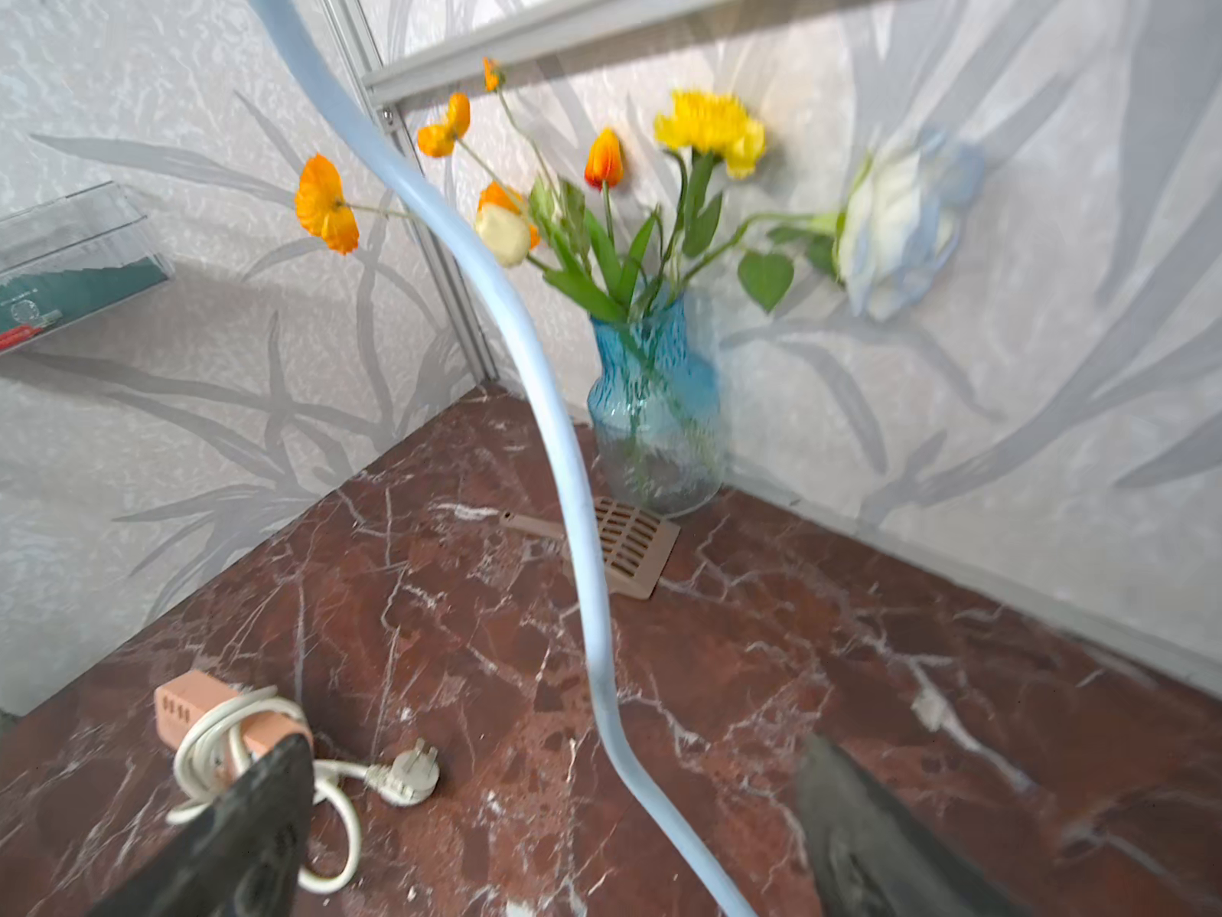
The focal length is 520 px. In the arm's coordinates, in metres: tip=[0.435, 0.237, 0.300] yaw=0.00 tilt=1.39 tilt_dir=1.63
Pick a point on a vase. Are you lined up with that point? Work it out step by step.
Vase: at (656, 395)
Going straight down, the gripper lands: below the picture
Error right in the picture ≈ 0.049 m
Error up in the picture ≈ 0.354 m
Picture right, in the arm's axes = (cos(yaw), sin(yaw)) = (cos(0.00), sin(0.00)) = (1.000, 0.000)
Picture up, in the arm's axes = (-sin(yaw), cos(yaw)) = (0.000, 1.000)
Move = error right × picture right + error up × picture up = 0.049 × (1.000, 0.000) + 0.354 × (0.000, 1.000) = (0.049, 0.354) m
Goal = tip + move = (0.435, 0.237) + (0.049, 0.354) = (0.484, 0.591) m
Length of the move = √(0.049² + 0.354²) = 0.357 m
Lined up (within 0.02 m)? 0.357 ≥ 0.02, so no
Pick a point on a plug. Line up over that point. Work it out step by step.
Plug: at (407, 784)
Going straight down, the gripper lands: below the picture
Error right in the picture ≈ -0.183 m
Error up in the picture ≈ 0.116 m
Picture right, in the arm's axes = (cos(yaw), sin(yaw)) = (cos(0.00), sin(0.00)) = (1.000, 0.000)
Picture up, in the arm's axes = (-sin(yaw), cos(yaw)) = (0.000, 1.000)
Move = error right × picture right + error up × picture up = -0.183 × (1.000, 0.000) + 0.116 × (0.000, 1.000) = (-0.183, 0.116) m
Goal = tip + move = (0.435, 0.237) + (-0.183, 0.116) = (0.252, 0.353) m
Length of the move = √((-0.183)² + 0.116²) = 0.217 m
Lined up before moving (within 0.02 m)? 0.217 ≥ 0.02, so no
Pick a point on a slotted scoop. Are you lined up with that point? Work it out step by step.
Slotted scoop: at (637, 536)
Going straight down, the gripper lands: below the picture
Error right in the picture ≈ 0.006 m
Error up in the picture ≈ 0.306 m
Picture right, in the arm's axes = (cos(yaw), sin(yaw)) = (cos(0.00), sin(0.00)) = (1.000, 0.000)
Picture up, in the arm's axes = (-sin(yaw), cos(yaw)) = (0.000, 1.000)
Move = error right × picture right + error up × picture up = 0.006 × (1.000, 0.000) + 0.306 × (0.000, 1.000) = (0.006, 0.306) m
Goal = tip + move = (0.435, 0.237) + (0.006, 0.306) = (0.441, 0.543) m
Length of the move = √(0.006² + 0.306²) = 0.306 m
Lined up (within 0.02 m)? 0.306 ≥ 0.02, so no
